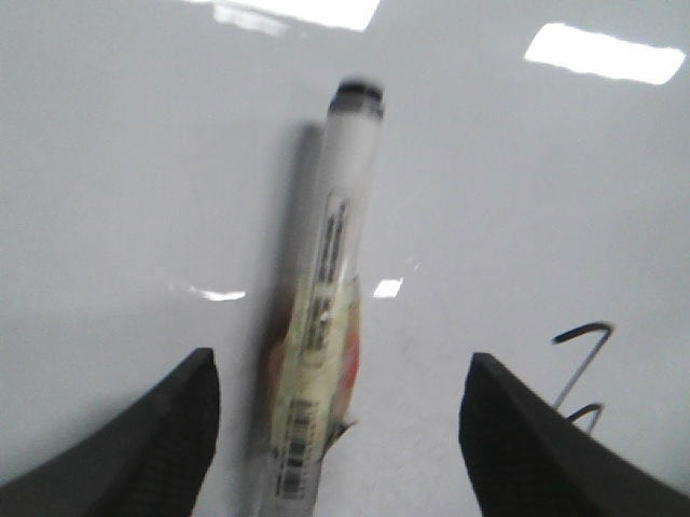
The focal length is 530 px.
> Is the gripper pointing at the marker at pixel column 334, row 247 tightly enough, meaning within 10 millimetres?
no
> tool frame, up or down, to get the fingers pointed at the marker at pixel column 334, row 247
up
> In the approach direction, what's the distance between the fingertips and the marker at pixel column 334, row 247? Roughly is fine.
0.03 metres
